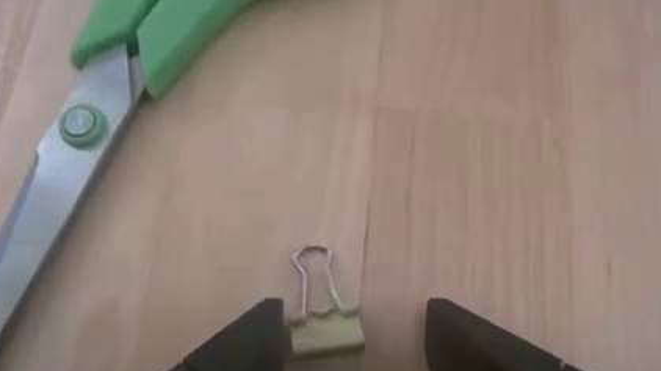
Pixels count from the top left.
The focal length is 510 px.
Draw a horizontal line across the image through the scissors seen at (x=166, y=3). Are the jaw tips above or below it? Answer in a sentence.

In the image, the jaw tips are below the scissors seen at (x=166, y=3).

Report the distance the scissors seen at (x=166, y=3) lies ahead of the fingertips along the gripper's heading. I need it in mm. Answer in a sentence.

Projected onto the approach axis, the distance from the fingertips to the scissors seen at (x=166, y=3) comes to 26 millimetres.

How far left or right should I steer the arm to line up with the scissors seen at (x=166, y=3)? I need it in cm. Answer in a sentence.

Measured left/right from the fingertips, the scissors seen at (x=166, y=3) sits 4.3 centimetres to the left.

